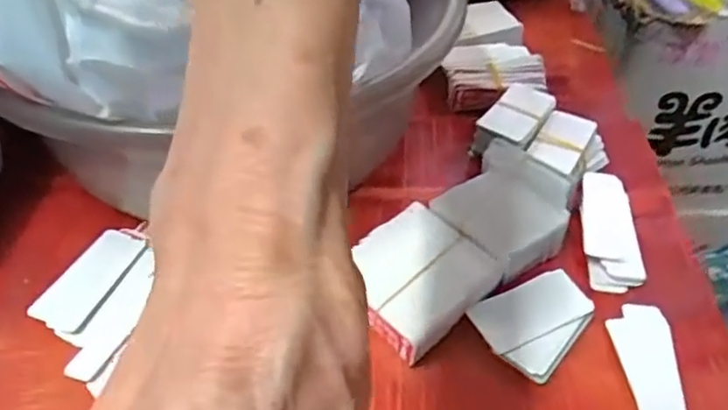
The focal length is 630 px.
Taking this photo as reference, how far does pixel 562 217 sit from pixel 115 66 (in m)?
0.23

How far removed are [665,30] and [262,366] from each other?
2.320ft

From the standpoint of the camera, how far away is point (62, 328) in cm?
32.2

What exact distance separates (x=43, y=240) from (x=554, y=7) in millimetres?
437

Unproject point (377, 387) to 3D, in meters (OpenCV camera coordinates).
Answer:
(0.007, 0.088, 0.305)

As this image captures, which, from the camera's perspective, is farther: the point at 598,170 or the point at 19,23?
the point at 598,170

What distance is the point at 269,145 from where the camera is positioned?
11.9 cm

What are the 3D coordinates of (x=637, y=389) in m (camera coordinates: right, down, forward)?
(0.131, 0.088, 0.304)

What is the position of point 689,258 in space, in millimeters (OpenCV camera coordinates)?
(186, 31, 363)

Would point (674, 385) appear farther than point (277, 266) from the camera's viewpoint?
Yes

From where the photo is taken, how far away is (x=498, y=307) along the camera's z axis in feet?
1.09

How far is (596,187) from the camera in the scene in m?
0.39

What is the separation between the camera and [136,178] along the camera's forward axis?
0.35 metres

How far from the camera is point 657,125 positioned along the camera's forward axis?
30.63 inches

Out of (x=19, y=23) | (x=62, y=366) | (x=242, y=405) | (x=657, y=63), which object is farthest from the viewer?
(x=657, y=63)

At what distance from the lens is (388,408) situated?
0.979 ft

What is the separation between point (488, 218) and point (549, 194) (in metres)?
0.04

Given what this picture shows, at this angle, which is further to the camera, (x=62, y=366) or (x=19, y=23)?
(x=62, y=366)

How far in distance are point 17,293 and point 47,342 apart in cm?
4.3

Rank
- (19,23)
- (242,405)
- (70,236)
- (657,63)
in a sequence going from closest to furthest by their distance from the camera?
(242,405)
(19,23)
(70,236)
(657,63)

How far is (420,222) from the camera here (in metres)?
0.35

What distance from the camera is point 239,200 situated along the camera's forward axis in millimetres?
118

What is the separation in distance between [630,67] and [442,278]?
49.8cm
